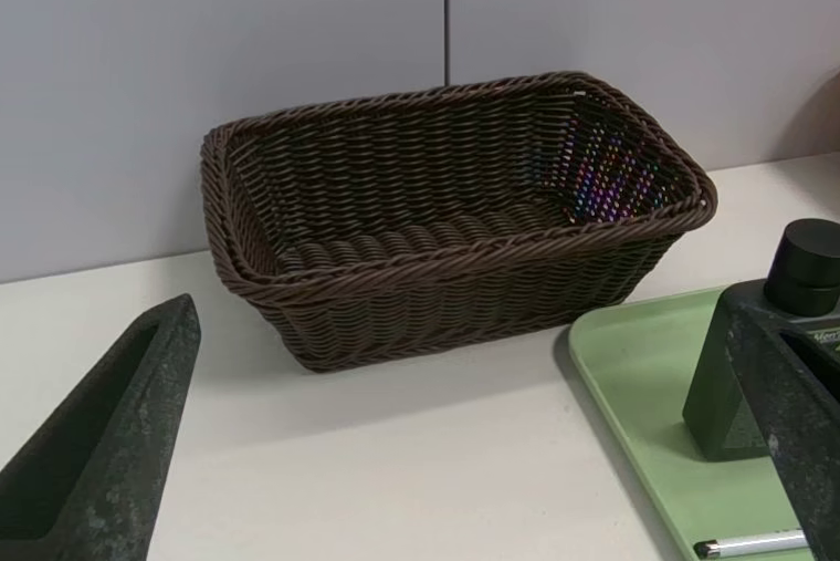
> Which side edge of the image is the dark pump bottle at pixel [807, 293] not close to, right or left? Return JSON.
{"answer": "left"}
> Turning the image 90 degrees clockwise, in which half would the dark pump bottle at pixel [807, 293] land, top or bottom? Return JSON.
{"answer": "bottom"}
